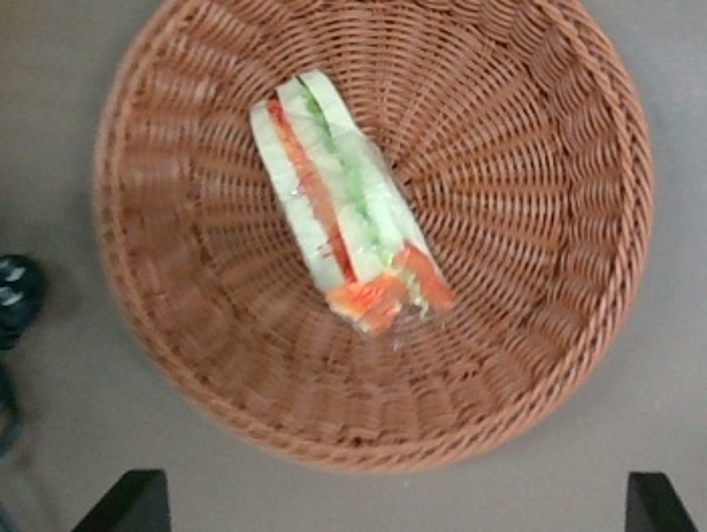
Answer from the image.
**From the wrist camera's point of view, how high or low is the round reddish-brown wicker basket near 493,96 relative to the gripper's aim?**
up: 3.2in

**how far left or right do the fingers have to go to be in line with the round reddish-brown wicker basket near 493,96**
right: 1.2in

